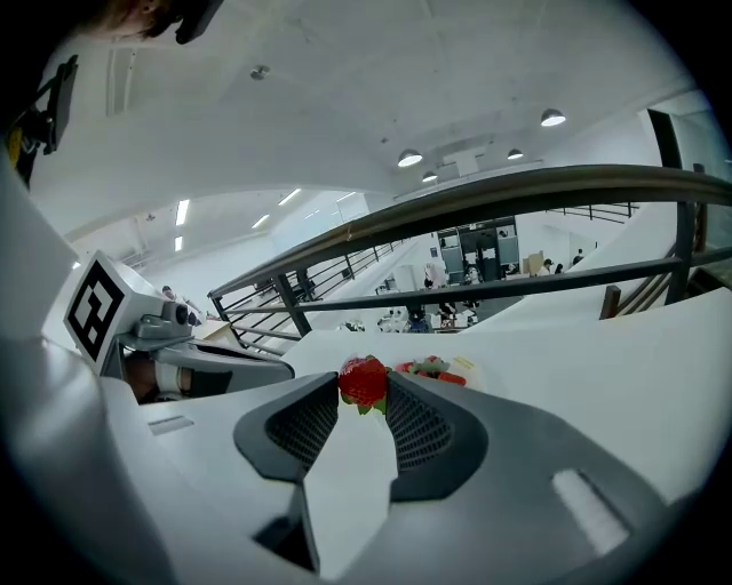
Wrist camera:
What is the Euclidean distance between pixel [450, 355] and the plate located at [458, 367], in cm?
Roughly 5.0 cm in a straight line.

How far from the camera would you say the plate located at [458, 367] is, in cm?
20.2 cm or so.

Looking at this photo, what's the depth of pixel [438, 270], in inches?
Approximately 280.9 in.

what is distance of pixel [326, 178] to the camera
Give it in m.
3.095 m or so.

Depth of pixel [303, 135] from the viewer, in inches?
93.5 in.

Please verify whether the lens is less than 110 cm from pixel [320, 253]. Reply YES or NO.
YES

